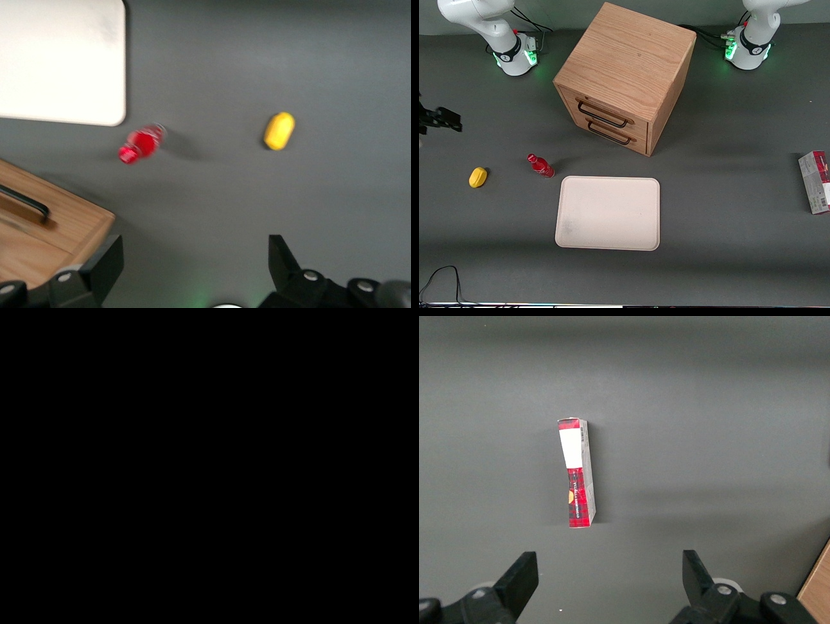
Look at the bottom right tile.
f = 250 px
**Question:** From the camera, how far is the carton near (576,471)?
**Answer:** 47.2cm.

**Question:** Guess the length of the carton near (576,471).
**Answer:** About 21.3cm, I think.

